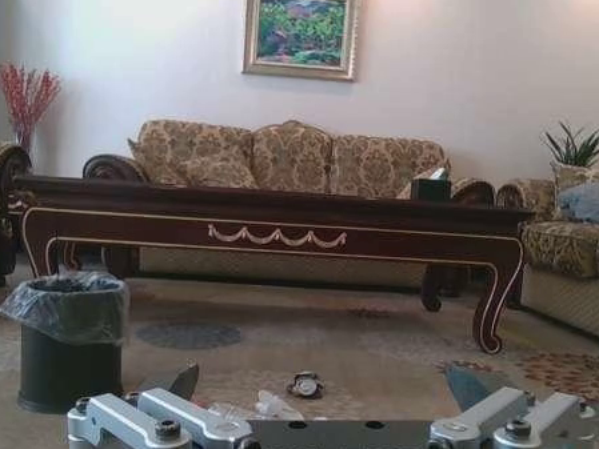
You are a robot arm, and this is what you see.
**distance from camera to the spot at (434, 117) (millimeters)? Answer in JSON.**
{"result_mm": 3796}

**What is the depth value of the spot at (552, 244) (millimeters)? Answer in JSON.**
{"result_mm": 2208}

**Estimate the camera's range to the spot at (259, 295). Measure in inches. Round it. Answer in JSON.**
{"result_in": 102}

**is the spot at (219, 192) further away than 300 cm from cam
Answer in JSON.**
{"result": false}

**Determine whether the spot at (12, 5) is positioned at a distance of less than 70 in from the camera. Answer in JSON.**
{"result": false}

